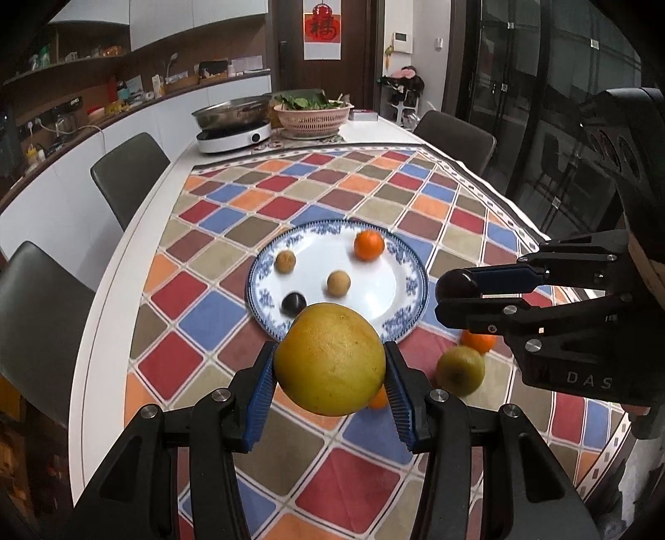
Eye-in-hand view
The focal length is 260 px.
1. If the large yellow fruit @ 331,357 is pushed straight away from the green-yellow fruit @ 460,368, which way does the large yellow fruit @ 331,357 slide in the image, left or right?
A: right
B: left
B: left
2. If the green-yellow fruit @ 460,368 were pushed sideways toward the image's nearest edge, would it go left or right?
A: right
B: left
A: right
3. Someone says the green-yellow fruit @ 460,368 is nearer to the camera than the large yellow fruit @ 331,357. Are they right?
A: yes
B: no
B: no
